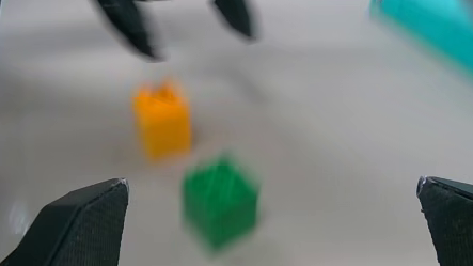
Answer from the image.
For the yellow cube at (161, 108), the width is 3 centimetres.
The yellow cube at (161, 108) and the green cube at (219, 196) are 8 centimetres apart.
